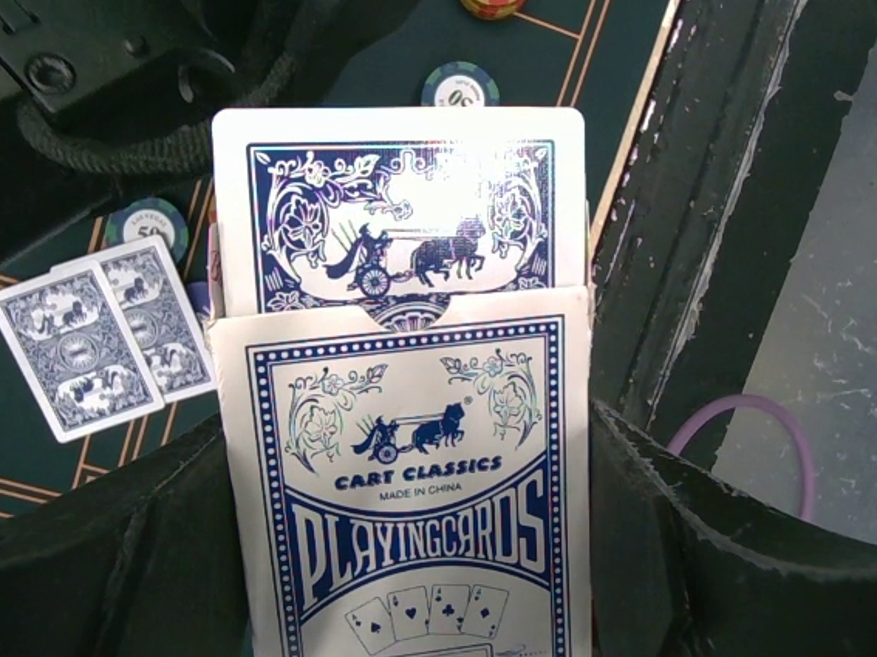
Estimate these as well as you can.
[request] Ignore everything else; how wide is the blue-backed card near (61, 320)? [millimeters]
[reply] 61
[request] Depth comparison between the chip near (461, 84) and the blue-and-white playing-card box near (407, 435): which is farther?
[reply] chip
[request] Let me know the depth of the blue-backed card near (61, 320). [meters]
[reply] 0.346
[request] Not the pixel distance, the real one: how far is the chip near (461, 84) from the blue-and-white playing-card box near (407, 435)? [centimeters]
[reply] 26.6
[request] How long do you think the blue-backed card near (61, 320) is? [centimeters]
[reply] 8.6
